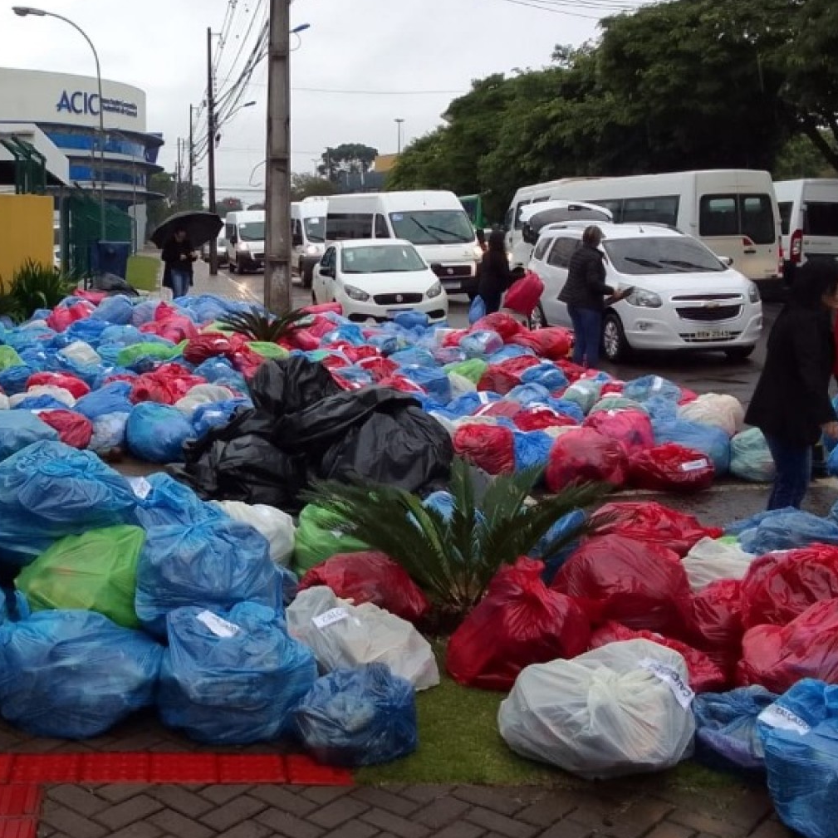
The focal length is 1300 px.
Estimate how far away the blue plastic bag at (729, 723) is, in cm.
419.9
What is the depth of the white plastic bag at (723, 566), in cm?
563.3
